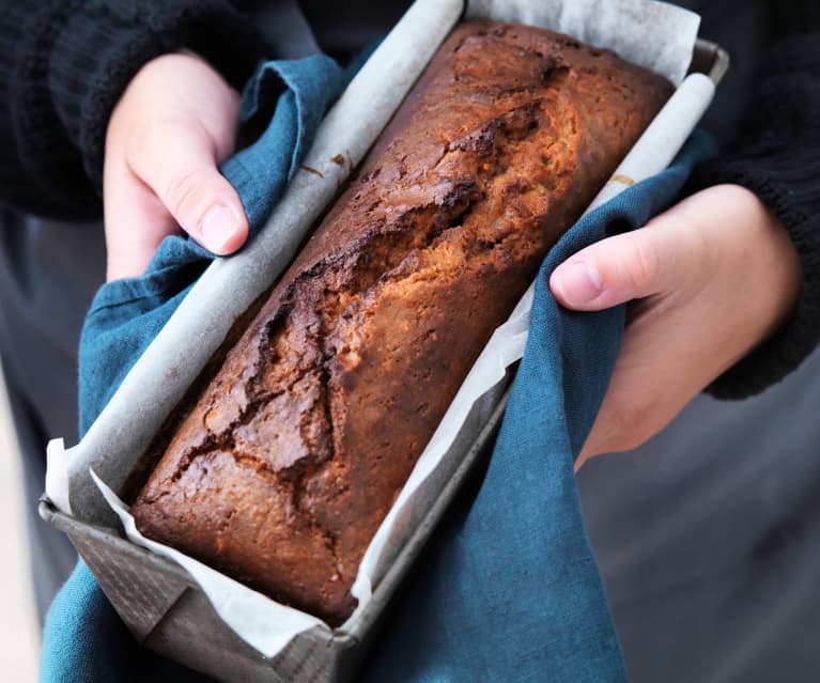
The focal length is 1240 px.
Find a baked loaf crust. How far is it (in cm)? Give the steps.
Location: (392, 309)
Edges: (213, 565), (581, 44)
Apparent span = sqrt((581 - 213)^2 + (565 - 44)^2) = 638 px
Real span: about 22.0 cm
Distance from the camera = focal length * real span / apparent span = 1240 * 22.0 / 638 = 42.8 cm
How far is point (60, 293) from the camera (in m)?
0.613
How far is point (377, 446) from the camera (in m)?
0.410
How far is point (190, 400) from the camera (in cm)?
43.8
